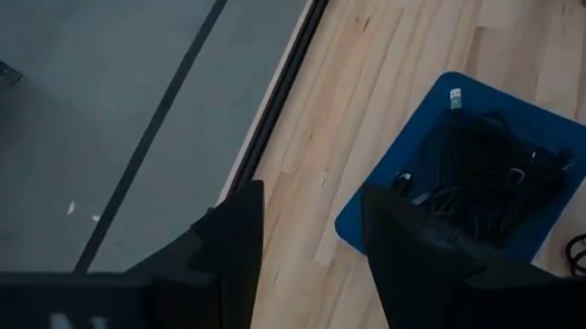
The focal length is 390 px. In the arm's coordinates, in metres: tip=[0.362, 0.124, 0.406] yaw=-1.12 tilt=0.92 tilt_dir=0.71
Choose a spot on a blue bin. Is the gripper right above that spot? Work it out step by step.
Blue bin: at (552, 132)
Spot straight below the gripper: (408, 322)
Gap right in the image ≈ 0.193 m
Gap up in the image ≈ 0.189 m
Image right, in the arm's axes = (cos(yaw), sin(yaw)) = (cos(-1.12), sin(-1.12)) = (0.436, -0.900)
Image up, in the arm's axes = (-sin(yaw), cos(yaw)) = (0.900, 0.436)
Move = gap right · image right + gap up · image up = 0.193 · (0.436, -0.900) + 0.189 · (0.900, 0.436) = (0.254, -0.091) m
New position = tip + move = (0.362, 0.124) + (0.254, -0.091) = (0.616, 0.033) m
Length of the move = √(0.254² + (-0.091)²) = 0.270 m
Lined up (within 0.02 m)? 0.270 ≥ 0.02, so no
